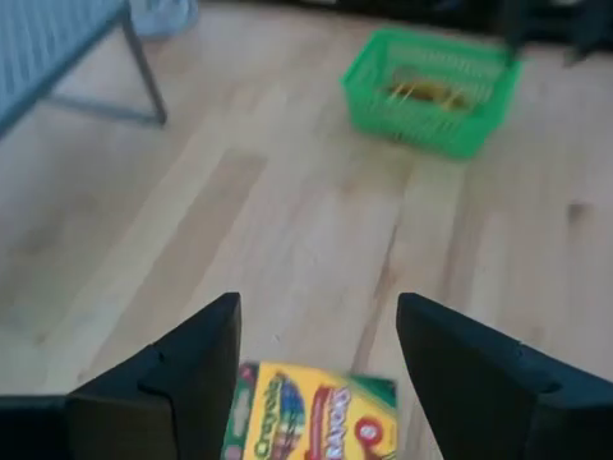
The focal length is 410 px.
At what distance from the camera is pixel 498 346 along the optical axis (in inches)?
2.94

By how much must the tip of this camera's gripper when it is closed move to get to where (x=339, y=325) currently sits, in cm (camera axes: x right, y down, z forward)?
(2.1, 5.3, 21.1)

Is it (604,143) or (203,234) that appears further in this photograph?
(604,143)

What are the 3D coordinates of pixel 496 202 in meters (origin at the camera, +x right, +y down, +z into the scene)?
(0.172, -0.025, 0.387)

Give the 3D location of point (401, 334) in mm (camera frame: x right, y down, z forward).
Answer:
(24, 26, 105)

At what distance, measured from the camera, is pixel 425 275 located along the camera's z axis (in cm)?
34.4

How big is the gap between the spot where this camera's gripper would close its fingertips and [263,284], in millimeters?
236

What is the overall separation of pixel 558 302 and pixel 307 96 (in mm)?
323

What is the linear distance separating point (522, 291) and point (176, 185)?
321 millimetres

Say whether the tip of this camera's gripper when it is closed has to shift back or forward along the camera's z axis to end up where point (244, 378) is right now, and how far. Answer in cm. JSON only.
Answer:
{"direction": "forward", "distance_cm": 18.5}

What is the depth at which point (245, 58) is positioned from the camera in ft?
1.721

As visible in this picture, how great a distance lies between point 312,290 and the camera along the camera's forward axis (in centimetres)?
33.7

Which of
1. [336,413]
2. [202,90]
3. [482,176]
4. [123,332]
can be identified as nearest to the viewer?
[336,413]

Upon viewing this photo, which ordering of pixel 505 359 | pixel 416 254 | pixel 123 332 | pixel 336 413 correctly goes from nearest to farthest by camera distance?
pixel 505 359 < pixel 336 413 < pixel 123 332 < pixel 416 254

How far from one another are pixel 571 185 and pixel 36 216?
0.510 meters

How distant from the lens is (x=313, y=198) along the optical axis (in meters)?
0.393

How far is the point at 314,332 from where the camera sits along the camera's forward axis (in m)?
0.316

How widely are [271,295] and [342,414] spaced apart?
105 millimetres

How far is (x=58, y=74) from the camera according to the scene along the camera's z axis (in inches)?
11.73

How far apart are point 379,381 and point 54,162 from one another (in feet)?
1.278

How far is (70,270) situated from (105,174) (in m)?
0.113

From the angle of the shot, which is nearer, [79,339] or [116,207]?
[79,339]

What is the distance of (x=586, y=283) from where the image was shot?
340 mm

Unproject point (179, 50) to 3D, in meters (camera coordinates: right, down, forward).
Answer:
(-0.168, -0.236, 0.536)

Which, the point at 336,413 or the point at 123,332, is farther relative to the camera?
the point at 123,332

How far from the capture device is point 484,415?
0.071 meters

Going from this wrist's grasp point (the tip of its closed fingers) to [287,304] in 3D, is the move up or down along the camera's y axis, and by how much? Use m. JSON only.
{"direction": "down", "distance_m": 0.039}
